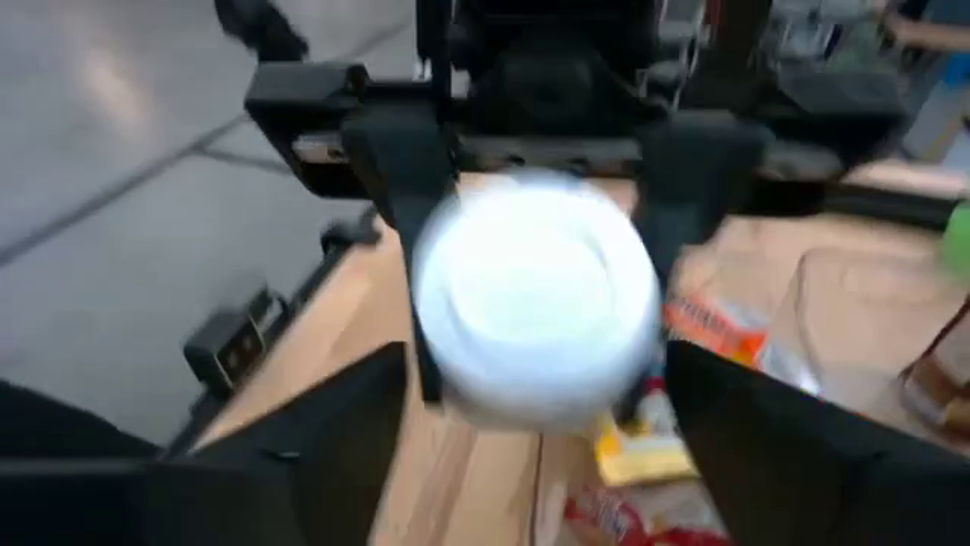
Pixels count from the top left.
### Find how much the white cap @ (537, 288) is above or below the end effector axis, per the wrist camera.
a: up: 2.0 centimetres
b: down: 2.0 centimetres
a: up: 2.0 centimetres

### Could you estimate how far the white cap @ (537, 288) is from the camera?
a: 32.4 centimetres
b: 9.4 centimetres
c: 14.2 centimetres
d: 21.4 centimetres
b: 9.4 centimetres

